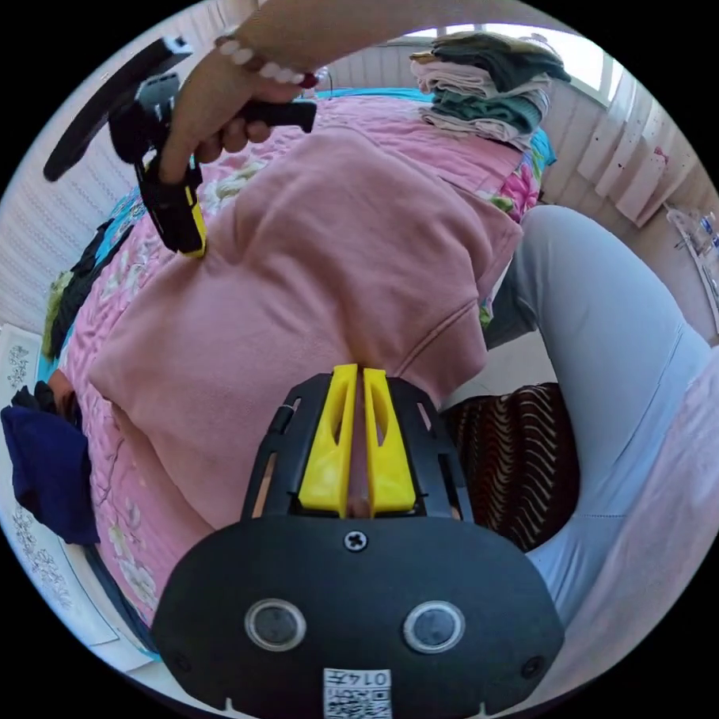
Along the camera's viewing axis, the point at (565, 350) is 7.1 in out.
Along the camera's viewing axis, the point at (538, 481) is 6.6 in out.
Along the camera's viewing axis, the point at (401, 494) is 2.4 in out.
